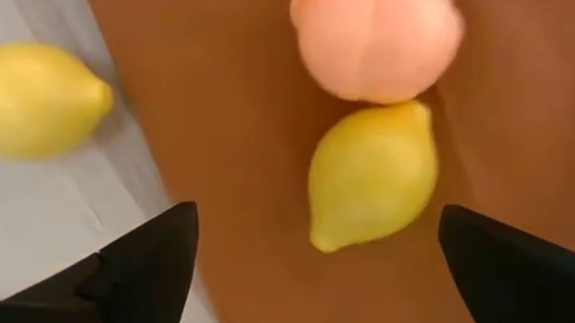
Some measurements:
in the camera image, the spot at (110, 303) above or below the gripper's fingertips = below
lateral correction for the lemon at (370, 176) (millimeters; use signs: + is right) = 21
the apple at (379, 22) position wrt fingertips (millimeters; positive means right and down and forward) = [20, -50, 29]
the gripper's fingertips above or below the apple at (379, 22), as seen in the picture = below
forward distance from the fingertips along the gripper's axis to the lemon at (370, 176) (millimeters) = 26
